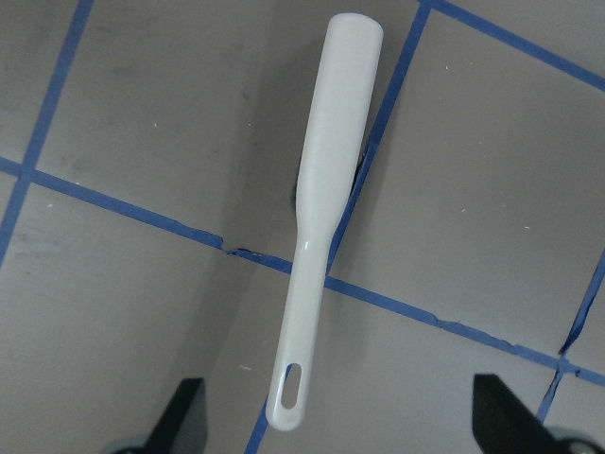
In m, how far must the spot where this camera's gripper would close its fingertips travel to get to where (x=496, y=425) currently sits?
0.055

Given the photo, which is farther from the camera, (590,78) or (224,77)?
(590,78)

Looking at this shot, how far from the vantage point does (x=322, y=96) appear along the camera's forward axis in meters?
0.295

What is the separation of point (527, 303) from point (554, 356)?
0.191 ft

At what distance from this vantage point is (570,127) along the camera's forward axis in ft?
1.208

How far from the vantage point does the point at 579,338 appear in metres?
0.392

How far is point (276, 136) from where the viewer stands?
34.2 cm

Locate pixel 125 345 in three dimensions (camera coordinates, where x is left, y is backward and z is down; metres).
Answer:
(0.146, -0.348, 0.097)

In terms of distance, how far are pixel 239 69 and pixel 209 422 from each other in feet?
0.938

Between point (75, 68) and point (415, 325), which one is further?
point (415, 325)

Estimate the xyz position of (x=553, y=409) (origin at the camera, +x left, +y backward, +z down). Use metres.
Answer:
(-0.224, -0.397, 0.169)

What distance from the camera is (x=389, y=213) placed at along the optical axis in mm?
359

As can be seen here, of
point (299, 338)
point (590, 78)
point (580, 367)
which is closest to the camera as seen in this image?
point (299, 338)

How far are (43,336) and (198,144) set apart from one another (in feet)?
0.635

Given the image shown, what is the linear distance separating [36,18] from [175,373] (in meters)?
0.287

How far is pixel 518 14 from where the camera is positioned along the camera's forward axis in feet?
1.157

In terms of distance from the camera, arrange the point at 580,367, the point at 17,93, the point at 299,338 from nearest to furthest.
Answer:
the point at 299,338, the point at 17,93, the point at 580,367

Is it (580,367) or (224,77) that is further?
(580,367)

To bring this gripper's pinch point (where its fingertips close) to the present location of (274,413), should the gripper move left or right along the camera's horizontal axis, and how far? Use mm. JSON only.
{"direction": "left", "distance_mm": 32}

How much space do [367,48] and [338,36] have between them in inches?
0.82

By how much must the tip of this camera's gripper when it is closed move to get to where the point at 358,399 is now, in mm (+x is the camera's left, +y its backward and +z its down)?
(-33, -215, 91)

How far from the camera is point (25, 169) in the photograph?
325 mm

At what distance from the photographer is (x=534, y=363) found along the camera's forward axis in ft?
1.278

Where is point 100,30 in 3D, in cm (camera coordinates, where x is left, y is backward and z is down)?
(15.2, -31.9, -14.2)

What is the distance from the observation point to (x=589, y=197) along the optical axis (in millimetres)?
377

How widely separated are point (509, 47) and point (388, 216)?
0.551 feet

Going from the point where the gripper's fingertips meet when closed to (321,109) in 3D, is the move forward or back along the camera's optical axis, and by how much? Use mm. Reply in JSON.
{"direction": "forward", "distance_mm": 136}
